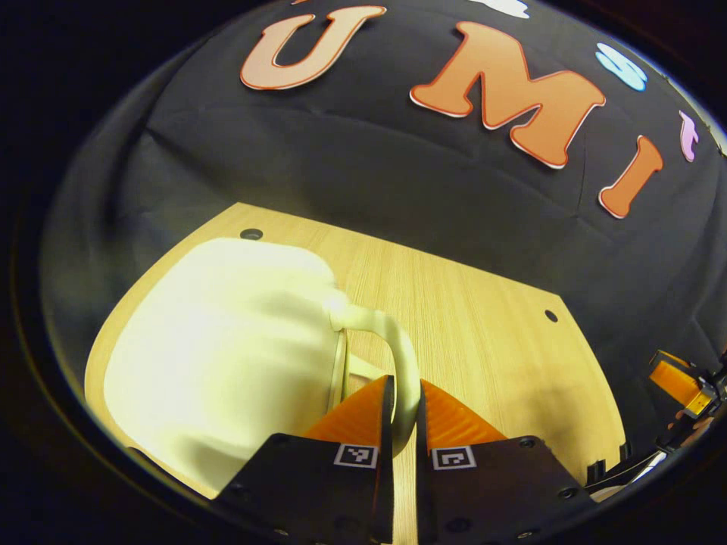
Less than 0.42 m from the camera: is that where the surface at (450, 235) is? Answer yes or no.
no
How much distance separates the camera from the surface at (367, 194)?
roughly 0.527 m
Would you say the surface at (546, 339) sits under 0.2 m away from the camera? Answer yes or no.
no
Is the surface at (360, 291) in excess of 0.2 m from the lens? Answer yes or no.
yes
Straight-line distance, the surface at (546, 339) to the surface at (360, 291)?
roughly 0.485 m
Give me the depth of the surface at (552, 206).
roughly 0.433 m
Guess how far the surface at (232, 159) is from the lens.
roughly 0.489 m
